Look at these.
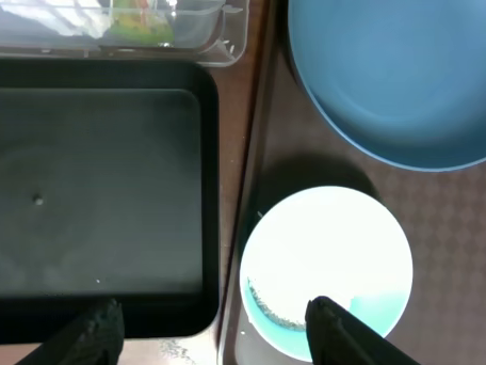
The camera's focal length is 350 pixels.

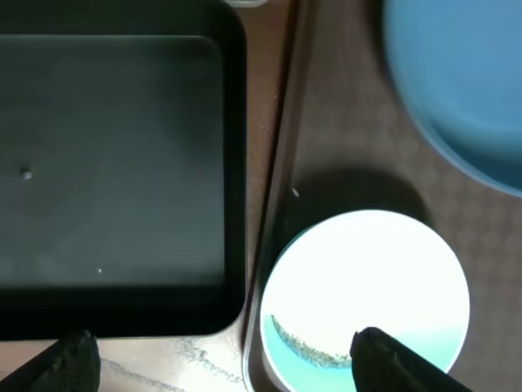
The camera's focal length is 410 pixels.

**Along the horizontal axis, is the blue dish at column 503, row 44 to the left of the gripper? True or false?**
false

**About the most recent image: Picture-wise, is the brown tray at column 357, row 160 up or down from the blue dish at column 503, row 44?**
down

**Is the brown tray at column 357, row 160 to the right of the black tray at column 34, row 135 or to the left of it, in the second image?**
right

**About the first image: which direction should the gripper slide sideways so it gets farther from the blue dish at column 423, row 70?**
left

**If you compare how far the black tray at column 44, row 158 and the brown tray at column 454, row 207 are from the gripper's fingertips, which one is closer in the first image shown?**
black tray

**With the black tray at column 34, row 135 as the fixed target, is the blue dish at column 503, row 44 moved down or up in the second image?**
down

